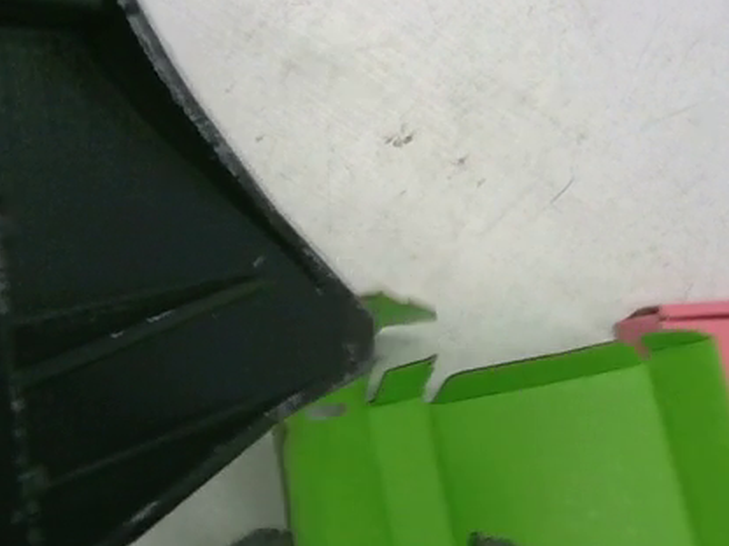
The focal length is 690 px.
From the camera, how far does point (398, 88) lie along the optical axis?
0.261 metres

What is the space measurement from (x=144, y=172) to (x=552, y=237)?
0.201 meters

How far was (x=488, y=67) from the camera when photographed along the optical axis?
0.887 feet

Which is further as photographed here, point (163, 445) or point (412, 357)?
point (412, 357)

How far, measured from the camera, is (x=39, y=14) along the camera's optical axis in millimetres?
79

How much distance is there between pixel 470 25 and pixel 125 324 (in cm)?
21.9

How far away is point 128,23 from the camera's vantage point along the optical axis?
8.3 cm

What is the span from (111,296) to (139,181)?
0.052ft

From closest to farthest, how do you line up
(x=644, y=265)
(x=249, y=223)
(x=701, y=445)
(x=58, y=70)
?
(x=58, y=70) < (x=249, y=223) < (x=701, y=445) < (x=644, y=265)

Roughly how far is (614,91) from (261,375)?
22.5cm

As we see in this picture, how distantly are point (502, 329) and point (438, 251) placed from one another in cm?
3.8

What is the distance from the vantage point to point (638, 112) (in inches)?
11.12

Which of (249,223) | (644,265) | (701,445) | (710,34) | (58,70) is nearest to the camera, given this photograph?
(58,70)

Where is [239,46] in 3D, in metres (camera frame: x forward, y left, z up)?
(0.250, 0.045, 0.082)

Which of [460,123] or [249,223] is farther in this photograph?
[460,123]

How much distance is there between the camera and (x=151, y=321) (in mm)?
97

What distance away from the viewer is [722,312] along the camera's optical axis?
0.832 ft

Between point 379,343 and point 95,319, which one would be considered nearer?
point 95,319

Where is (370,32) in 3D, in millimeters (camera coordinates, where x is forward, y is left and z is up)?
(262, -2, 92)

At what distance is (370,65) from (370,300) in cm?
8.9

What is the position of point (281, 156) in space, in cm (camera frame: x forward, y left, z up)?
(24.8, 3.0, 4.2)

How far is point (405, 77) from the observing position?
0.262m

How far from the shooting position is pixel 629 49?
0.938ft
